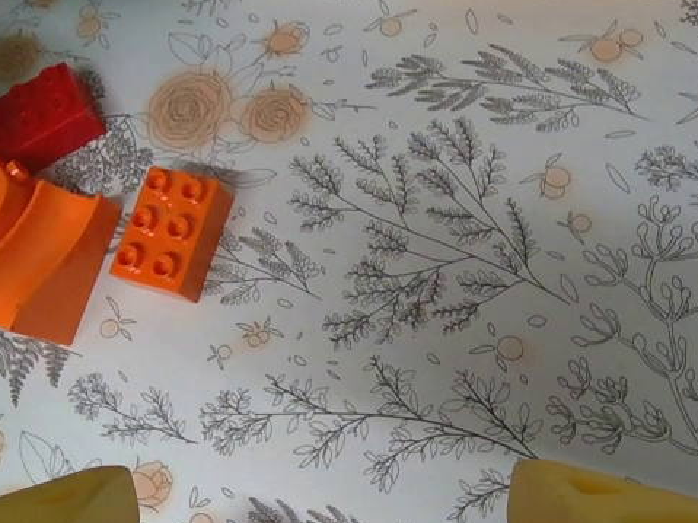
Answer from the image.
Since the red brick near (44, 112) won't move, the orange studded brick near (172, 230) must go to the left in the image to meet it.
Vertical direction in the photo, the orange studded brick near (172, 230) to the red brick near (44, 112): up.
